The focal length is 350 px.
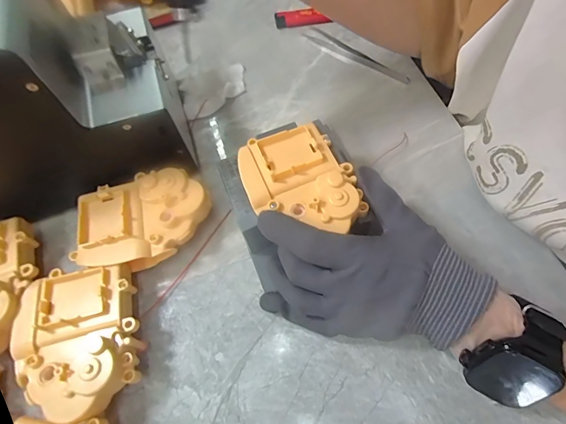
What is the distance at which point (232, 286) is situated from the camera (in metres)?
0.277

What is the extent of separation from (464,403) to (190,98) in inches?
13.79

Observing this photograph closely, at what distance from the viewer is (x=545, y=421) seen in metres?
0.212

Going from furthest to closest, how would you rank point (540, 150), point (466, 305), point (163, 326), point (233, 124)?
point (233, 124)
point (163, 326)
point (540, 150)
point (466, 305)

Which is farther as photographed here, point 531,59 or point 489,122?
point 489,122

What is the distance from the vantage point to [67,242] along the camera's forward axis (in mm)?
310

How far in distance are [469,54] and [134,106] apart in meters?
0.251

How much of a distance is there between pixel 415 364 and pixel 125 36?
12.82 inches

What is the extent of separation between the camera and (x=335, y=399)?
233mm

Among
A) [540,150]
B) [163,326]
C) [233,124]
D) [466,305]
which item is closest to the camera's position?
[466,305]

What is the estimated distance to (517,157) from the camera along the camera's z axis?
243mm

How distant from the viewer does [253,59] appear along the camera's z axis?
1.289 feet

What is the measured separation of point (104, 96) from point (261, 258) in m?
0.162

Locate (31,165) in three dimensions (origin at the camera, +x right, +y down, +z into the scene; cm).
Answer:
(-19.0, -3.5, 28.6)

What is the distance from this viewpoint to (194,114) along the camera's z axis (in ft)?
1.159

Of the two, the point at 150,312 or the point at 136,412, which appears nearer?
the point at 136,412

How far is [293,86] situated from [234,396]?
290 millimetres

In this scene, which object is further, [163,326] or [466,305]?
[163,326]

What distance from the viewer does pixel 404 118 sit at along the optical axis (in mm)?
337

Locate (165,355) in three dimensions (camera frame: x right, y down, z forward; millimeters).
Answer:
(-83, 103, 258)

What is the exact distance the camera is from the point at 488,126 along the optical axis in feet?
0.819

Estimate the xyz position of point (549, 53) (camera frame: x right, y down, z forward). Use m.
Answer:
(0.160, -0.095, 0.200)

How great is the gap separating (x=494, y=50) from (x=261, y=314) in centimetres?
25.9
